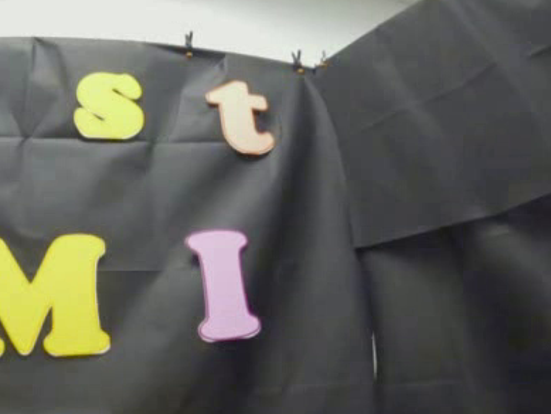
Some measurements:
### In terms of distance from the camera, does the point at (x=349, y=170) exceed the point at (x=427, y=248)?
Yes

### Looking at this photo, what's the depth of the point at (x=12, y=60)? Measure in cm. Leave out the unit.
103.1

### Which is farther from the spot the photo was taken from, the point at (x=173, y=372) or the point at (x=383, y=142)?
point at (x=383, y=142)

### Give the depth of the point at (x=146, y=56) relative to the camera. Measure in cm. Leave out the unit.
122.7

